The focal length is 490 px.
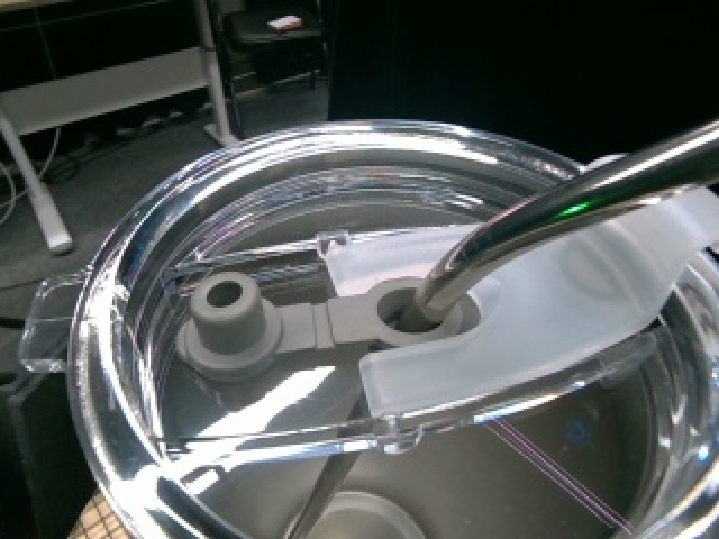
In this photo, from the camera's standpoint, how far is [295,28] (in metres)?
1.932

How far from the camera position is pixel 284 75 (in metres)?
2.461

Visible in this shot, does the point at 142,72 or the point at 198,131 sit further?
the point at 198,131

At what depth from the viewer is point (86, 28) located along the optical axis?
1.623 m

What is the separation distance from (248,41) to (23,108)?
835 mm

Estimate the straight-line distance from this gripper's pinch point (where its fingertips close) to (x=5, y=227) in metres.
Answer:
1.957

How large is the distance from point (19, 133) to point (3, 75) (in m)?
0.190

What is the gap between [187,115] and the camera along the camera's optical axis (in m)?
2.210

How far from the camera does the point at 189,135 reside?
2.103 metres

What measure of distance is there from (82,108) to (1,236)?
0.520 m

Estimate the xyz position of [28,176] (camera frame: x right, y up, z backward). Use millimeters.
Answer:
(-1152, 324, -1636)

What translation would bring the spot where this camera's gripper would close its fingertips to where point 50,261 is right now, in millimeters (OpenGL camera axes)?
(-988, 32, -1389)

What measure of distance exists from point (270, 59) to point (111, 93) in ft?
2.969

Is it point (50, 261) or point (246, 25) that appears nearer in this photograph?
point (50, 261)

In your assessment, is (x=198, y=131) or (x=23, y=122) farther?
(x=198, y=131)

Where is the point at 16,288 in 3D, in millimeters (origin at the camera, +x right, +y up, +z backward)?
(-1032, -58, -1416)

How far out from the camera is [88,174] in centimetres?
186.8

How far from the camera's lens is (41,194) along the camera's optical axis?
5.480 ft

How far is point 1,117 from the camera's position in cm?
151.1

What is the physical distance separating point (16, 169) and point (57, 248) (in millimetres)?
516

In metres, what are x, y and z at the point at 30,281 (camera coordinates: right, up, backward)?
(-1.006, -0.038, -1.439)

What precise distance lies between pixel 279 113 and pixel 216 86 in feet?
1.315

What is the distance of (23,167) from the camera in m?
1.612
